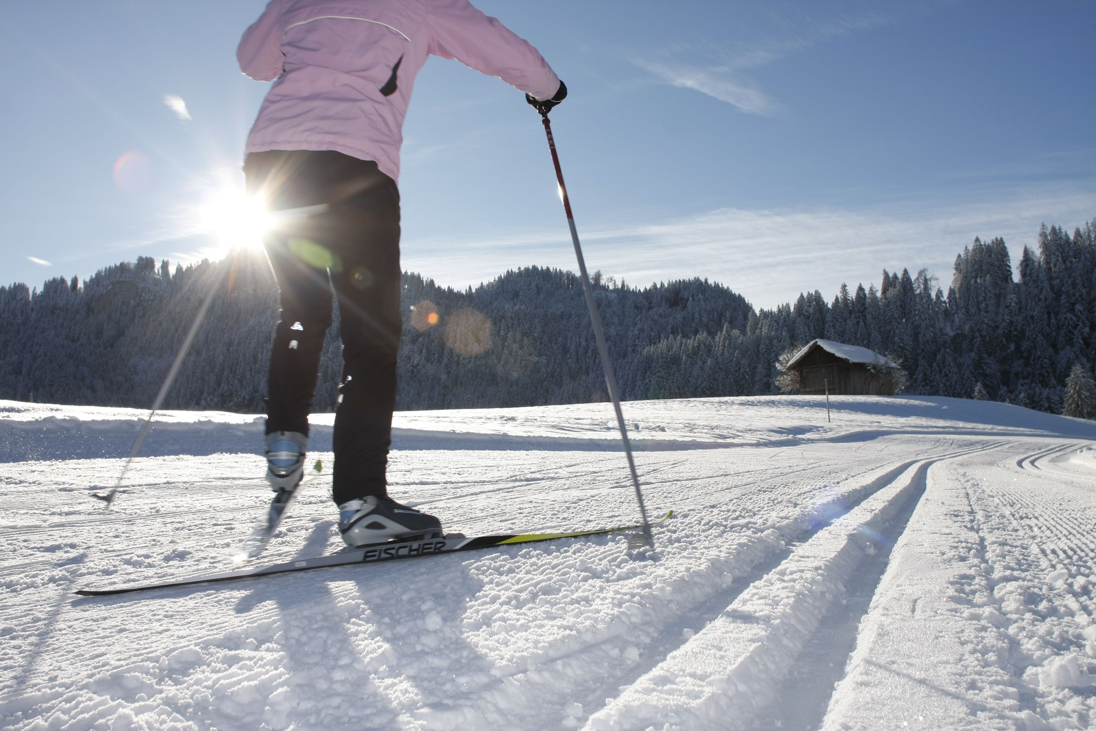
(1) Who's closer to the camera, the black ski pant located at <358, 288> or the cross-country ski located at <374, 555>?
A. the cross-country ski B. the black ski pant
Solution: A
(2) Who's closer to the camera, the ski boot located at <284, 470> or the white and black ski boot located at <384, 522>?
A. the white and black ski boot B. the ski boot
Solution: A
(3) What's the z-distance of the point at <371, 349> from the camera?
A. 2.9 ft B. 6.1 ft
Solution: B
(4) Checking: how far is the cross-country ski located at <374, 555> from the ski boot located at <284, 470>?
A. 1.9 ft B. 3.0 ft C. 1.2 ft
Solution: A
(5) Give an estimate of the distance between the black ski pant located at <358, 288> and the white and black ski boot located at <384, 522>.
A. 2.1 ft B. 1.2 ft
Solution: A
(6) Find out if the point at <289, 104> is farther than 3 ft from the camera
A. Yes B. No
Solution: A
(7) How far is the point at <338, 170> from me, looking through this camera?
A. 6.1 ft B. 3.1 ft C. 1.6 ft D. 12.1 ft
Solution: A
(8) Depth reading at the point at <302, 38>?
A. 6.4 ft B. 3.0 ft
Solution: A
